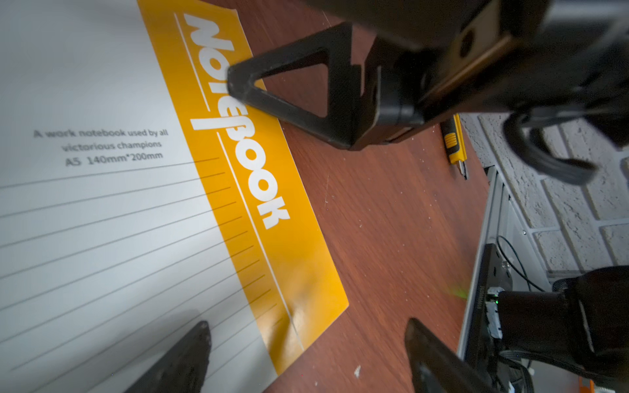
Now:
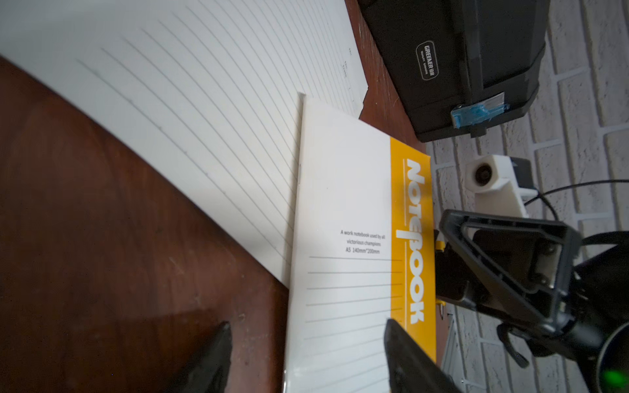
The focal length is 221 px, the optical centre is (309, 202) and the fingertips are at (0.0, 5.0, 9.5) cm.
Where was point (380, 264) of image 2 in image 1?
[171, 172]
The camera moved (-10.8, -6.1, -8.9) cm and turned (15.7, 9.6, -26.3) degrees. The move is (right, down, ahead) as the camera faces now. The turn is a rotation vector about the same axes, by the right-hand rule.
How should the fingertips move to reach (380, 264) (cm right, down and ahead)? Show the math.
In image 1: (171, 172)
Lens distortion: small
With the camera's turn undone = (171, 172) rotated by (-15.7, -9.6, 26.3) degrees = (139, 159)
Parallax in x = 139 − 380 = -241 px
Pixels from centre = 139 − 309 = -170 px
Depth = (focal length × move right − pixels from centre × move ahead) / parallax = (221 × (-10.8) − (-170) × (-8.9)) / (-241) = (-2386.8 − 1513) / (-241) = -3899.8 / (-241) = 16.2 cm
Right of the camera ≈ 5.2 cm
Down from the camera ≈ 4.3 cm
Offset = (right, down, depth) − fingertips = (5.2, 4.3, 16.2) − (0.0, 5.0, 9.5) = (5.2, -0.7, 6.7) cm
Between the fingers? no
